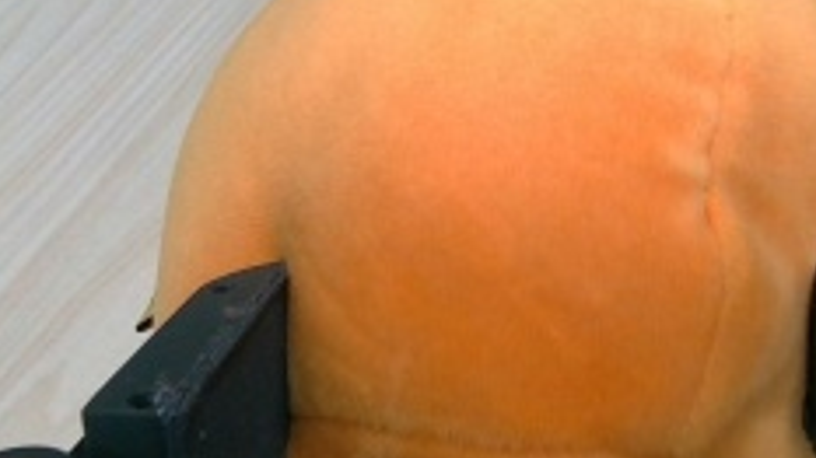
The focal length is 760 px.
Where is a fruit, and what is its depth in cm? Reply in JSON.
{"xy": [537, 277], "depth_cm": 8.1}
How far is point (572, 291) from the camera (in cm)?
8.1
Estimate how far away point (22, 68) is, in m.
0.267
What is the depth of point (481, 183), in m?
0.082
